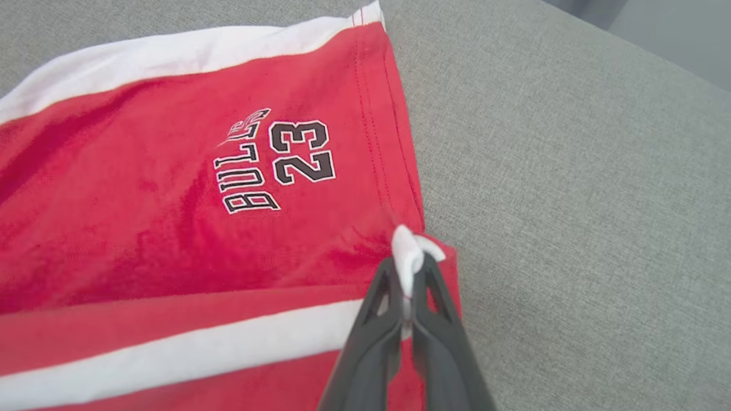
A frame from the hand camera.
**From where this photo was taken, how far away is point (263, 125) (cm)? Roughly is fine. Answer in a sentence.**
Seen from the camera, point (263, 125) lies at a depth of 20 cm.

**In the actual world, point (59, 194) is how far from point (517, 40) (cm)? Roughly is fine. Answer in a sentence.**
A straight line from point (59, 194) to point (517, 40) would be 27 cm long.

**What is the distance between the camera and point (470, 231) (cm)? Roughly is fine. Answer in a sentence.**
Point (470, 231) lies at roughly 19 cm from the camera.

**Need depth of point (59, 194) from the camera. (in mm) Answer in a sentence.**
Point (59, 194) has a depth from the camera of 192 mm.

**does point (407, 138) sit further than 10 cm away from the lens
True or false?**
True.

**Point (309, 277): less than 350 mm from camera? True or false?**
True.

